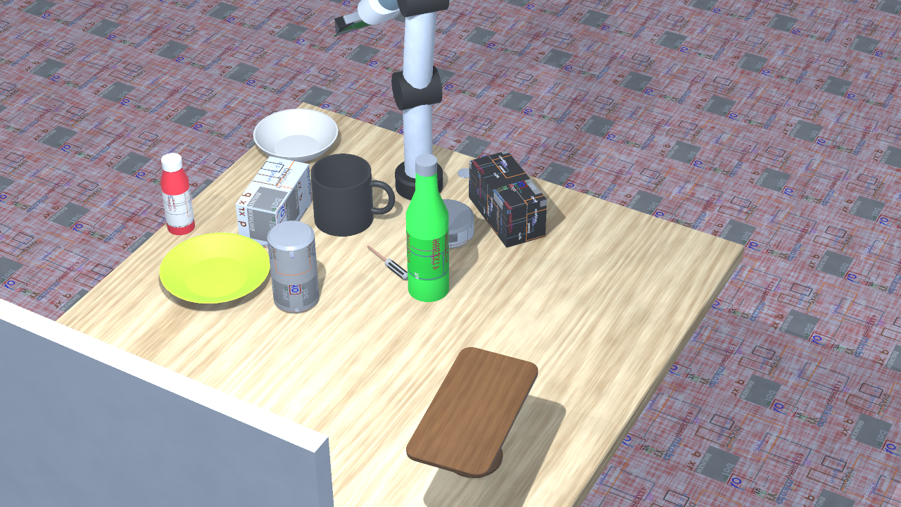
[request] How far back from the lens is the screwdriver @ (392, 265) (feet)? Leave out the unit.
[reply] 7.6
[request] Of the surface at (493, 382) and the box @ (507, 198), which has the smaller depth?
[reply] surface at (493, 382)
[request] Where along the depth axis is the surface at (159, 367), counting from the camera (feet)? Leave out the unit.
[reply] 4.2
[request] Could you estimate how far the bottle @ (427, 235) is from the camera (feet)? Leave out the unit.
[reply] 7.2
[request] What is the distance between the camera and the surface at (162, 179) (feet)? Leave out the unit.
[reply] 7.6
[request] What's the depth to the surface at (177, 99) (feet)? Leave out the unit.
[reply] 12.6
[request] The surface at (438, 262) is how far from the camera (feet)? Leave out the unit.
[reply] 7.3
